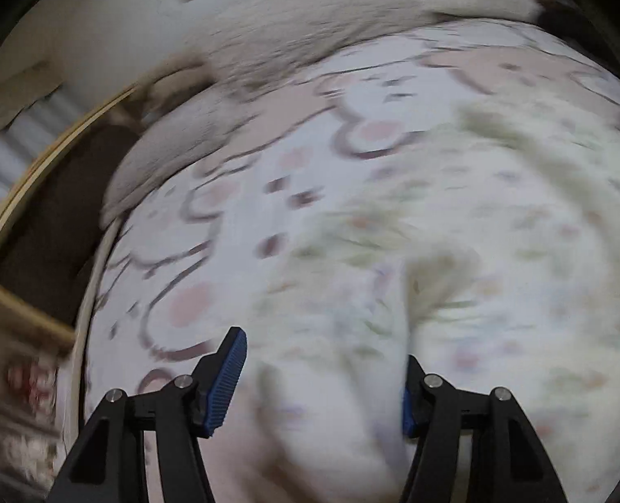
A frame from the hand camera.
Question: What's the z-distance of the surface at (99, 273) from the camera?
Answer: about 37.0 cm

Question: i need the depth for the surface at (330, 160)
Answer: about 24.2 cm

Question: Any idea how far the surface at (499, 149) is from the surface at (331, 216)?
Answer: about 15.4 cm

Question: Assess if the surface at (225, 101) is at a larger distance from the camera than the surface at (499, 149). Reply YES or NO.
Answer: YES

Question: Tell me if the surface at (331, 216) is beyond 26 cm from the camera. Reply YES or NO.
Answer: NO

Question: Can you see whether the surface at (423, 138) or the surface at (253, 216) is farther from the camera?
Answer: the surface at (253, 216)

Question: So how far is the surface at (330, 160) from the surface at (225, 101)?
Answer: about 37.5 cm

